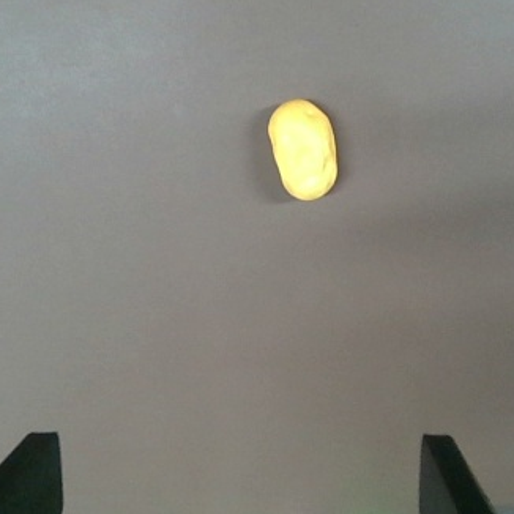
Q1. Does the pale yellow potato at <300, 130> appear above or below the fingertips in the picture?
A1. above

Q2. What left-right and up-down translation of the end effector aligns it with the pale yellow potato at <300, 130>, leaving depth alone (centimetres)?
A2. 2.5 centimeters right, 12.8 centimeters up

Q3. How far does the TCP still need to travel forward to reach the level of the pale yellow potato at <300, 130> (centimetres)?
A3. approximately 37.8 centimeters

